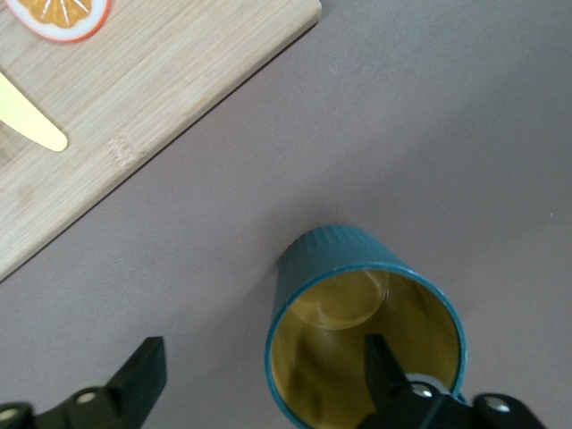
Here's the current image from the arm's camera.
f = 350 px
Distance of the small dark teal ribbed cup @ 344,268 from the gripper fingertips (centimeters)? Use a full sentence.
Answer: The small dark teal ribbed cup @ 344,268 is located 5.5 cm from the end effector's fingertips.
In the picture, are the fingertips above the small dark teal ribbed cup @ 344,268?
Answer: No.
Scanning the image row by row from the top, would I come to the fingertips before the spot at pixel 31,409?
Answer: Yes.
